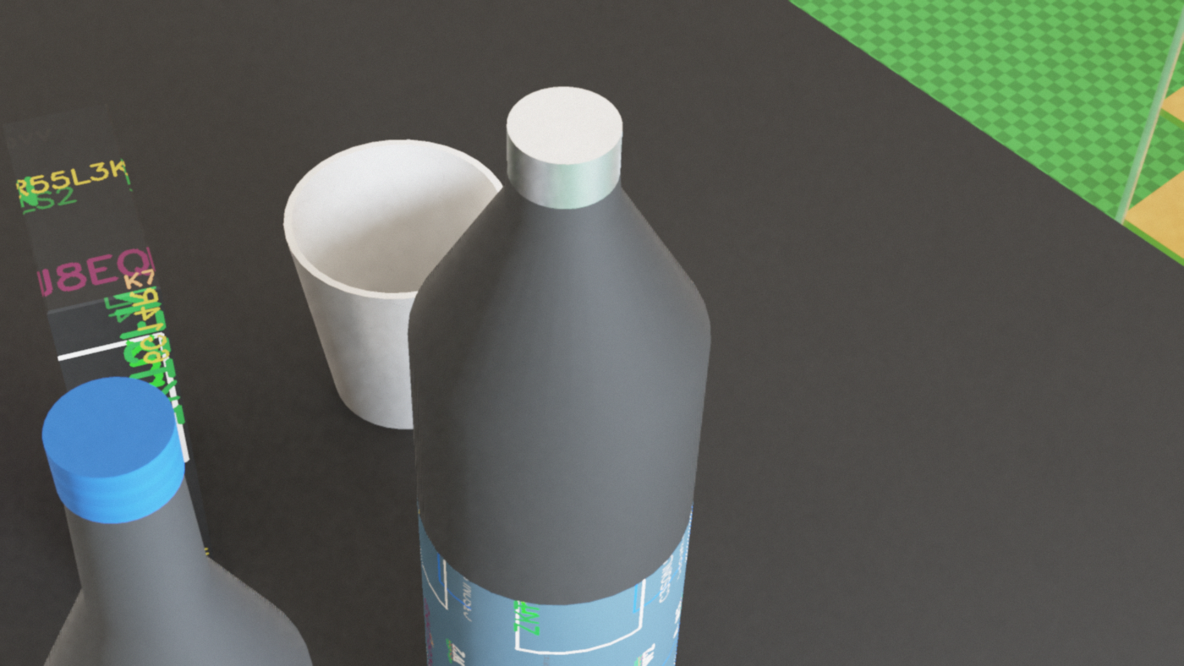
- camera range to pixel (676, 584): 62.4cm
- the cup at pixel (378, 247) or the bottle at pixel (556, 412) farther away: The cup
- estimated 3D distance, the bottle at pixel (556, 412) to the cup at pixel (378, 247): 33.0cm
- pixel (451, 168) camera range: 81.4cm
- pixel (1043, 557) depth: 79.8cm
